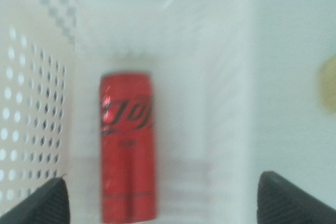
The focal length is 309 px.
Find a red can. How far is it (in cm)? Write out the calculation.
Location: (128, 149)
Edges: (125, 71), (129, 223)
Size in the image = √((129 - 125)² + (223 - 71)²) = 152 px
True size ≈ 13.0 cm
Distance from the camera = focal length × true size / size in the image = 309 × 13.0 / 152 = 26.4 cm
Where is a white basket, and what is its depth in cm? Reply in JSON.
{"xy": [23, 131], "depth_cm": 23.5}
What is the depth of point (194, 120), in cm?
31.4
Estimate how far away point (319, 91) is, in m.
0.34
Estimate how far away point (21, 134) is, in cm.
23.3
